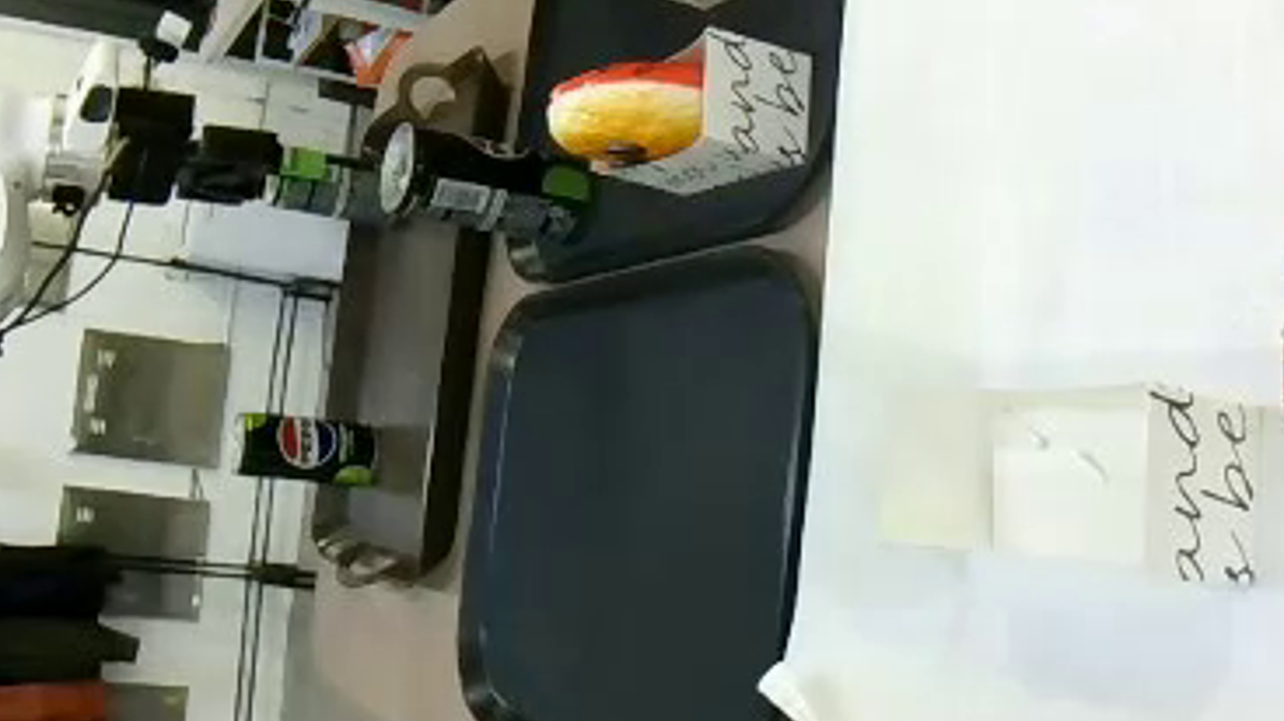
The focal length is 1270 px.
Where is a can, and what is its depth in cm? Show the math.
Pixel: (299, 449)
Endpoints: (243, 442), (375, 457)
Span in pixels = sqrt((375 - 243)^2 + (457 - 442)^2) = 133 px
Real span ≈ 10.8 cm
Depth = focal length * real span / span in pixels = 1270 * 10.8 / 133 = 103.1 cm
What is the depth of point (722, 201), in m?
0.60
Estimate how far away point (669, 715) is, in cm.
60.2
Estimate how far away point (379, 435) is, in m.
1.01
